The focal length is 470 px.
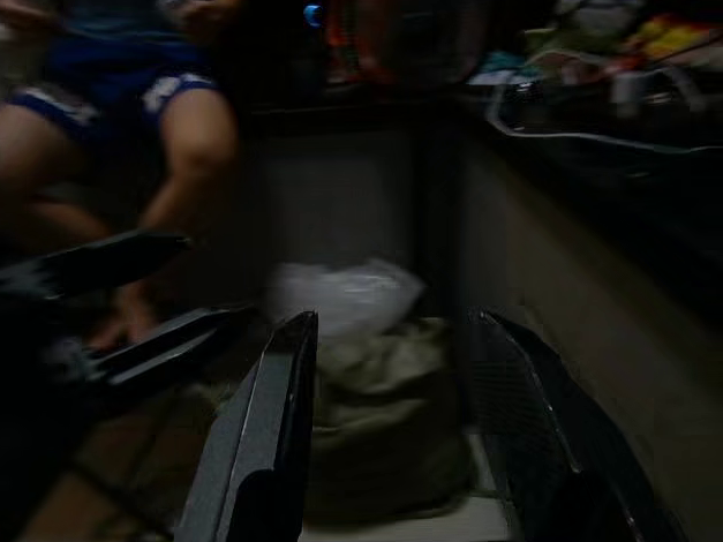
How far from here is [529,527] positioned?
0.251 ft

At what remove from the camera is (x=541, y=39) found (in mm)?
1216

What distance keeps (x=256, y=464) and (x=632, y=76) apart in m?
0.64

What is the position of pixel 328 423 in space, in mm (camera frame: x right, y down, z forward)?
(-64, 291, 896)

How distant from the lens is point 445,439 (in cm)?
98.2

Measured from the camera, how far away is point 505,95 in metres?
0.79

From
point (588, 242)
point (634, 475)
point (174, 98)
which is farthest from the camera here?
point (174, 98)

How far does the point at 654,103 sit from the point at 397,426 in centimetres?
66.5

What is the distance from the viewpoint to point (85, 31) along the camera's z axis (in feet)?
2.83

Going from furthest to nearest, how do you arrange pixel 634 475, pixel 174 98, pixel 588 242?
pixel 174 98, pixel 588 242, pixel 634 475

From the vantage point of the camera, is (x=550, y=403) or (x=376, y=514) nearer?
(x=550, y=403)

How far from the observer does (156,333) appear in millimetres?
184

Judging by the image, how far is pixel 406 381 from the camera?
2.991 feet

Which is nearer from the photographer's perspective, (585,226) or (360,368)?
(585,226)

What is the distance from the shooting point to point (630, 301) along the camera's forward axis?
413 mm

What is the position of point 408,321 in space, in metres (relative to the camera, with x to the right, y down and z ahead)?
(0.109, 0.114, 1.081)

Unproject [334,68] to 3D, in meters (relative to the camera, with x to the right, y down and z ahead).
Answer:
(-0.063, -0.480, 1.086)

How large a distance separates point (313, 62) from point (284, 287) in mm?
538

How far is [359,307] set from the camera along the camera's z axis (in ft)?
3.42

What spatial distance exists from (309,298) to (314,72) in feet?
1.75

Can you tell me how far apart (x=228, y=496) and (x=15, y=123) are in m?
1.01

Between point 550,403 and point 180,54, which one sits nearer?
point 550,403

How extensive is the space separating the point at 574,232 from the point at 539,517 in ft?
1.62
